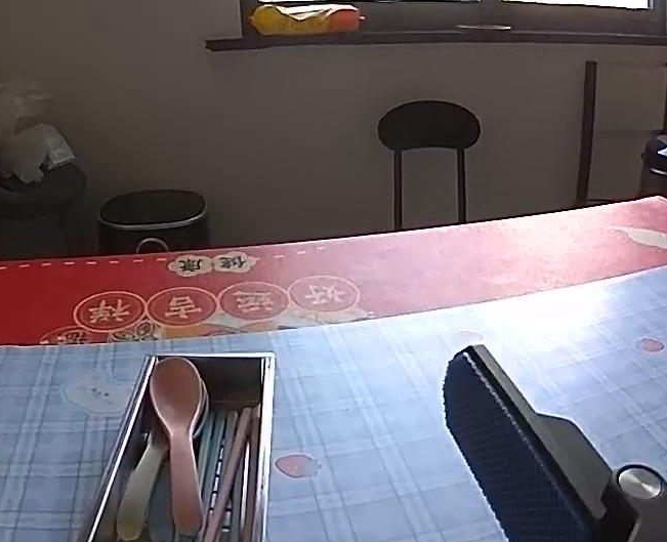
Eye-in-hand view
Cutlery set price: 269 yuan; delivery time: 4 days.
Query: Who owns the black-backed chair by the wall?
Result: Can't tell from the photo.
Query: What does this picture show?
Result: A table with a red cover and a blue plaid cloth holds an open box of spoons and thin sticks, with a gripper jaw at the right and a chair, a bin and a windowsill in the background.
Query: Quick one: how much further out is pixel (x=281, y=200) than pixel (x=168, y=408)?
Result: 42.4 inches farther.
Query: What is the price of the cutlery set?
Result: The cutlery set costs 269 yuan.
